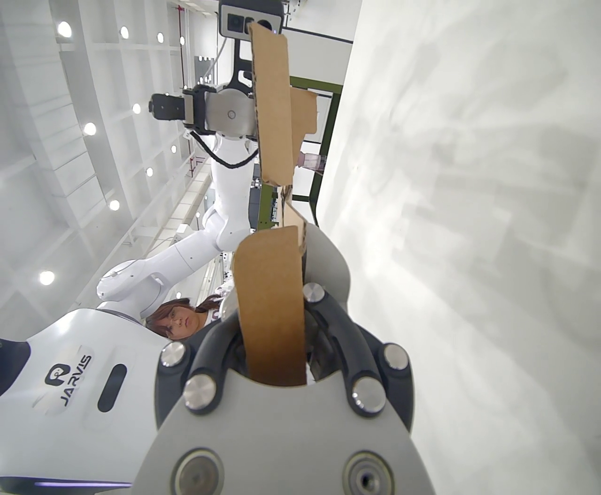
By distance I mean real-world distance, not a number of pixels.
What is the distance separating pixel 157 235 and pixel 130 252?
2.853 feet

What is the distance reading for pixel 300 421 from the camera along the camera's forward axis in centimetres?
5.3

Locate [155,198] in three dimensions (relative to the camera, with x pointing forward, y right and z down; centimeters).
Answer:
(596.5, -370.6, -102.1)

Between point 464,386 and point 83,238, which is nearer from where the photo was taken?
point 464,386

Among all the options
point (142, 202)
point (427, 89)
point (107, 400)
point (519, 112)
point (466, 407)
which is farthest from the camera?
point (142, 202)

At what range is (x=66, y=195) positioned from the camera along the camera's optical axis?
3.824 meters

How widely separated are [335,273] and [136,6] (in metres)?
7.238

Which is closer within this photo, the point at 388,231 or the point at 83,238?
the point at 388,231

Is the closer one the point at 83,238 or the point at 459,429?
the point at 459,429

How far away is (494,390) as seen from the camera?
149 mm

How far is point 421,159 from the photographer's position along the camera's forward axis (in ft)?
0.815

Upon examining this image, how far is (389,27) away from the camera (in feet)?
1.034

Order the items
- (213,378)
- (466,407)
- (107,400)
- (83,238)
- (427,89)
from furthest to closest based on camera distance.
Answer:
1. (83,238)
2. (107,400)
3. (427,89)
4. (466,407)
5. (213,378)

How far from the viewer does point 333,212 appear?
0.554 meters

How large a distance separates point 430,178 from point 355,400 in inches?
9.75

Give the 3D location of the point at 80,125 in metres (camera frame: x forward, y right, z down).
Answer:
(4.050, -4.111, -2.164)

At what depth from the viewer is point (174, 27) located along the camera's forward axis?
554.9 cm

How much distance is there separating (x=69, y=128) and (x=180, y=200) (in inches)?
123.11

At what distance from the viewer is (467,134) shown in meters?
0.188

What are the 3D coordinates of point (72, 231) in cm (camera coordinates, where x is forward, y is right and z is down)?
(394.6, -408.1, -8.8)

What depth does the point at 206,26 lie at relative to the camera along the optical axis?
5680 mm

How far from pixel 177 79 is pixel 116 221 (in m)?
4.329

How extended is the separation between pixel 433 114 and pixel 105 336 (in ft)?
1.913
